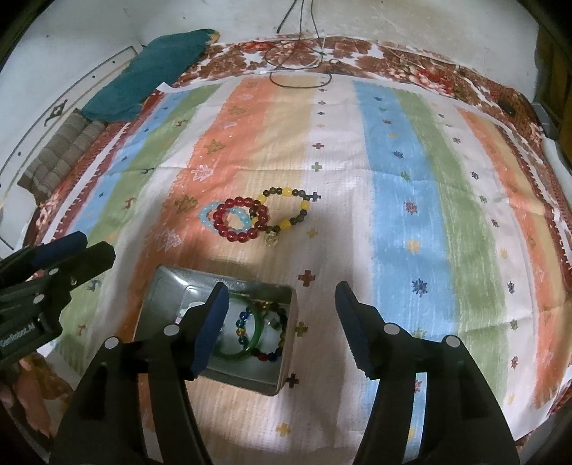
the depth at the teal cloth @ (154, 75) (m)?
0.541 metres
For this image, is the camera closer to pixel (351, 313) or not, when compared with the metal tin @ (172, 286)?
Yes
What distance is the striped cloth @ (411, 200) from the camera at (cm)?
27.7 centimetres
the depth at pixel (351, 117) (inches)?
15.3 inches
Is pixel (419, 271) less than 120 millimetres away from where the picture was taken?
No
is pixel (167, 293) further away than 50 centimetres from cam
No
